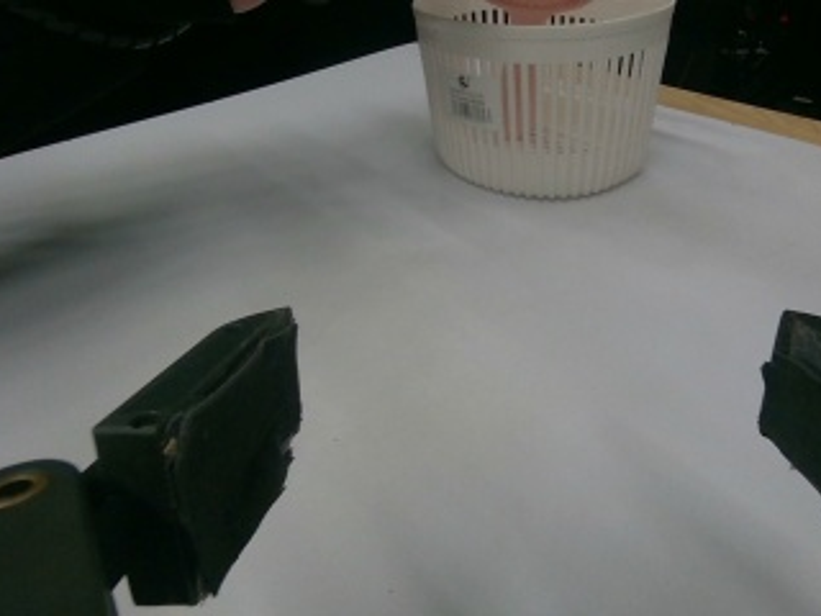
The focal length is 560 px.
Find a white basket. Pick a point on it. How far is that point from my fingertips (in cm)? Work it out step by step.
Where the fingertips would meet: pixel (517, 340), depth ≈ 11.2 cm
White basket: pixel (540, 91), depth ≈ 29.9 cm
Ahead = object depth - fingertip depth = 29.9 - 11.2 = 18.7 cm
Right of the fingertips ≈ 2.7 cm
Down from the fingertips ≈ -12.3 cm
Distance = sqrt(ahead^2 + right^2 + down^2) = sqrt(18.7^2 + 2.7^2 + (-12.3)^2) = 22.5 cm
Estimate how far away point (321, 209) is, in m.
0.355
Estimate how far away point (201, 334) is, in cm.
26.5
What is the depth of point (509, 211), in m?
0.337
